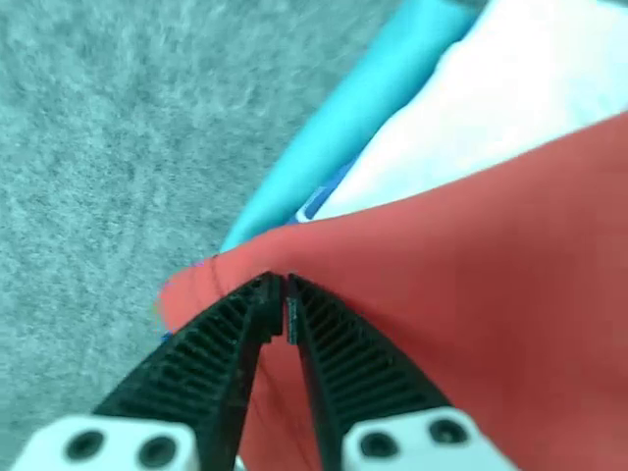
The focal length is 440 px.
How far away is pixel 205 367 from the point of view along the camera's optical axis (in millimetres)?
95

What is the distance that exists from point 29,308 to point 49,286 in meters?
0.016

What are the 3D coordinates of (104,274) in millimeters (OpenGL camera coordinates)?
(-80, -17, -175)

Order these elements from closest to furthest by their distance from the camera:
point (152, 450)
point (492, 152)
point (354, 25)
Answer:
point (152, 450) → point (492, 152) → point (354, 25)

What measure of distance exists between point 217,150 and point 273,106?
0.081 ft

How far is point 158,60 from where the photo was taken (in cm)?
13.9

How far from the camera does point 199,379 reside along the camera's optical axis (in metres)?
0.092

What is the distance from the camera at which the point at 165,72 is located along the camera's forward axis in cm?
14.0

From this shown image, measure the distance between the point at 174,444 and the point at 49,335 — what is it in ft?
0.480

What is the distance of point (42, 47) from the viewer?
5.43 inches

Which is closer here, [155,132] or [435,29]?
[435,29]

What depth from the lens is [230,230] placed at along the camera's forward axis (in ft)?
0.542

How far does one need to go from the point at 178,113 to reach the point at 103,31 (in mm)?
31

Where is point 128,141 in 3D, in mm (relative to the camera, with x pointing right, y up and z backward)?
(-61, 30, -151)

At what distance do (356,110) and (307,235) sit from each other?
40mm

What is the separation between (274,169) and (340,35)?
0.046 meters

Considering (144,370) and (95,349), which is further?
(95,349)

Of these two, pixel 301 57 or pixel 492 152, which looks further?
pixel 301 57

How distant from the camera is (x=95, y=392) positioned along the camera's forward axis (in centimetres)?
20.6

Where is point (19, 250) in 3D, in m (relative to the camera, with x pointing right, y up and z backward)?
(-0.111, -0.008, -0.171)

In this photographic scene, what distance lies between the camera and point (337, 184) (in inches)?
5.21

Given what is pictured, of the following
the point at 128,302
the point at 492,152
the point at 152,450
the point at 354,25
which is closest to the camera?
the point at 152,450

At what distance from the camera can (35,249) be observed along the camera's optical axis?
0.560ft
